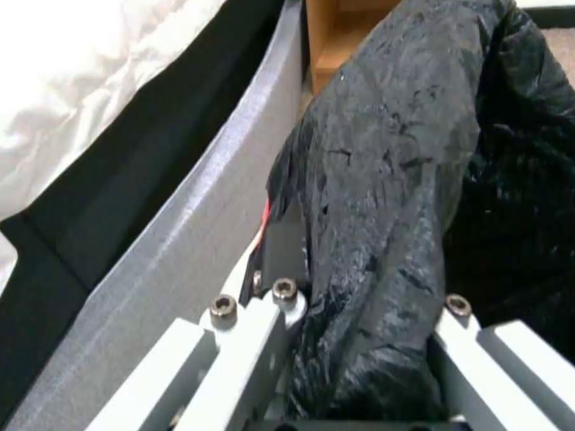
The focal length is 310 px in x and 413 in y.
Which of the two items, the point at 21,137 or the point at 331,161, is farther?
the point at 21,137

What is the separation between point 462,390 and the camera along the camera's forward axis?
0.073 meters

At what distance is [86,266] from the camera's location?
37.1 centimetres

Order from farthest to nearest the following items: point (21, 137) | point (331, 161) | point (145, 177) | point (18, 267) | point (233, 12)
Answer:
point (233, 12), point (145, 177), point (18, 267), point (21, 137), point (331, 161)

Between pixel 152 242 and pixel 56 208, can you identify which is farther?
pixel 152 242

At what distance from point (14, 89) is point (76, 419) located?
29.4 cm

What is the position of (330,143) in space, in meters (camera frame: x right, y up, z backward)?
(0.016, 0.020, -0.114)

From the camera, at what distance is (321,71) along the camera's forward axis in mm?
873

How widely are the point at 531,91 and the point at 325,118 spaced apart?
97 mm

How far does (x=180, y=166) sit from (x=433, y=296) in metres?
0.457

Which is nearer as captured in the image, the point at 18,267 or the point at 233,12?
the point at 18,267

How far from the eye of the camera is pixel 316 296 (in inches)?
3.70

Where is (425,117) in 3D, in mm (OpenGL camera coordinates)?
(45, 24, -99)

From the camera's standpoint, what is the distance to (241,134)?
0.550 metres

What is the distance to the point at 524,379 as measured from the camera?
0.244ft

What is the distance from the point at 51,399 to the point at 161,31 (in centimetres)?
34.2

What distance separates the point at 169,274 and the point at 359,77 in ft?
1.295

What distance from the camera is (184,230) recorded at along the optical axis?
454 millimetres

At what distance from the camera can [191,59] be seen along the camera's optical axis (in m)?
0.467

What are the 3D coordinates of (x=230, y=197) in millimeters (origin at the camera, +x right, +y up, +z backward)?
(-99, 24, -540)

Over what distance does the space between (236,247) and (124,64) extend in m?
0.314

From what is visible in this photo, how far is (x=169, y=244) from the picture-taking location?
43.6cm

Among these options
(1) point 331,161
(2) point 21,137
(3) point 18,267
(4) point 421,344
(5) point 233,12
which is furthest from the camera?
(5) point 233,12
